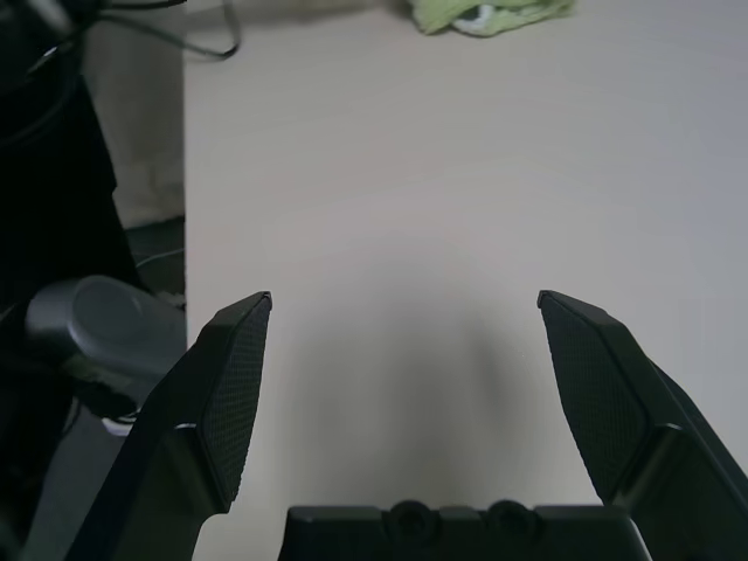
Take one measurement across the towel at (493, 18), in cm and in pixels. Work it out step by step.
True size ~ 11.7 cm
Opposite edges: (414, 18), (548, 18)
Size in the image = 548 - 414 = 134 px
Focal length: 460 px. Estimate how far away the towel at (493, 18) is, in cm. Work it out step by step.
Depth = focal length * true size / size in the image = 460 * 11.7 / 134 = 40.2 cm
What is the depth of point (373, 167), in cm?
29.1
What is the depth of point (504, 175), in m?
0.285
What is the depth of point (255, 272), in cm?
25.0
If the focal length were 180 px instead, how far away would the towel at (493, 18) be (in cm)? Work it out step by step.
Depth = focal length * true size / size in the image = 180 * 11.7 / 134 = 15.7 cm
